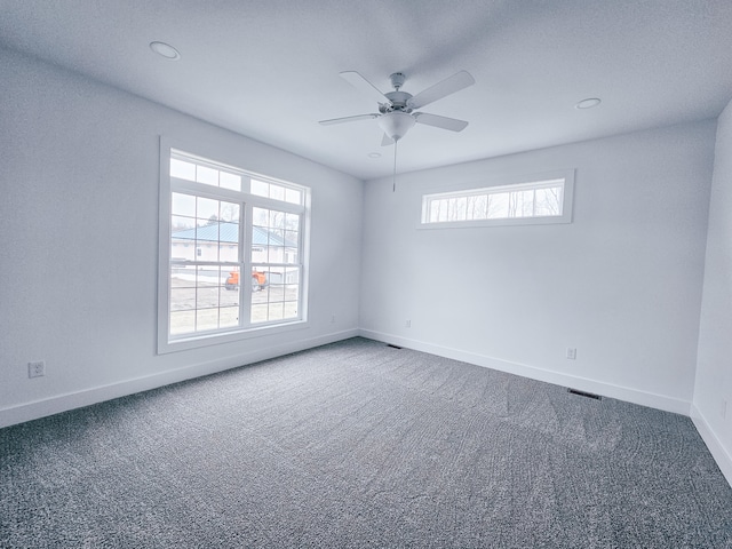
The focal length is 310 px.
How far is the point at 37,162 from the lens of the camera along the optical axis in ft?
7.41

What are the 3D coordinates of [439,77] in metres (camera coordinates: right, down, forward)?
(0.54, -1.44, 2.24)

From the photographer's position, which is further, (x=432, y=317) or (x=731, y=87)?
(x=432, y=317)

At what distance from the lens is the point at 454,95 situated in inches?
97.2

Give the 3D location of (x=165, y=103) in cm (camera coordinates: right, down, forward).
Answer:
(-185, -157, 283)

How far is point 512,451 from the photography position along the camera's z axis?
2170mm

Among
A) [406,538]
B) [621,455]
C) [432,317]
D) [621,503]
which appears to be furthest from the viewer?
[432,317]

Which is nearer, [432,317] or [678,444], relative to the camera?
[678,444]

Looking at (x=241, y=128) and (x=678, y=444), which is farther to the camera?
(x=241, y=128)

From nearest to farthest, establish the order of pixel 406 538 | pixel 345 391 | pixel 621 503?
1. pixel 406 538
2. pixel 621 503
3. pixel 345 391

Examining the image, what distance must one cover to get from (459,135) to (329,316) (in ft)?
9.98

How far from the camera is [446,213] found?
14.4 feet

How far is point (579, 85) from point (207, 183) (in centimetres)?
348

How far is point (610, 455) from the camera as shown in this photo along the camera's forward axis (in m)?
2.15

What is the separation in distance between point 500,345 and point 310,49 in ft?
11.9

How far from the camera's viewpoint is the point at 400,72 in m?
2.19

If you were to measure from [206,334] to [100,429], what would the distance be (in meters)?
1.27

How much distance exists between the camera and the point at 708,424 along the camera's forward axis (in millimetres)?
2369

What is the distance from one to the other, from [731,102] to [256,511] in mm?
4295

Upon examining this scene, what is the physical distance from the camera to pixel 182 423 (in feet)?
7.75

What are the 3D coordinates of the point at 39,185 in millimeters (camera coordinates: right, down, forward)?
(-2412, -655, 2275)

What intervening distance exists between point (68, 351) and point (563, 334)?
4.66 metres

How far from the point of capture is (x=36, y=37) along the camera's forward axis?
1.99m
